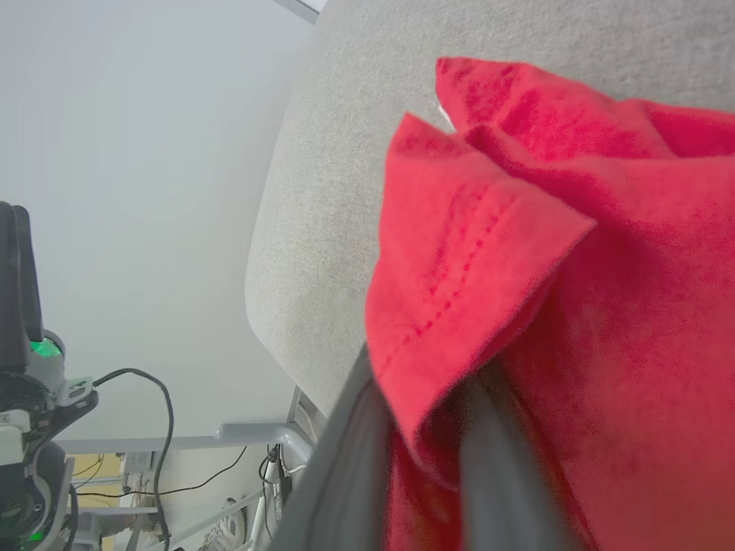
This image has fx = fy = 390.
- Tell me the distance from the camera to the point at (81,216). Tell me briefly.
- Depth: 663 millimetres.
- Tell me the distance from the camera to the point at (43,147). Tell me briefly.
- Depth: 604 millimetres.
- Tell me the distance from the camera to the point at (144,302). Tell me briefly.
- Depth: 768 millimetres.
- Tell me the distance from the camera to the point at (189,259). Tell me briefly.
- Depth: 761 millimetres.
